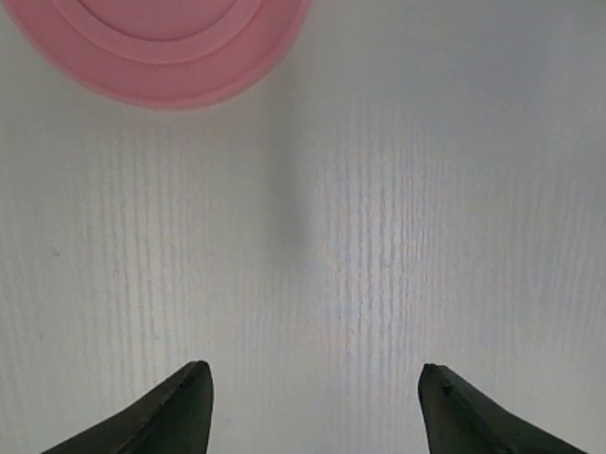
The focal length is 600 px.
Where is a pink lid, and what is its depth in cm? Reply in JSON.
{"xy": [161, 19], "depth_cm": 22.4}
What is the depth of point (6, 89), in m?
0.24
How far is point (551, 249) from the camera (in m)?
0.28
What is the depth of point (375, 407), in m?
0.29
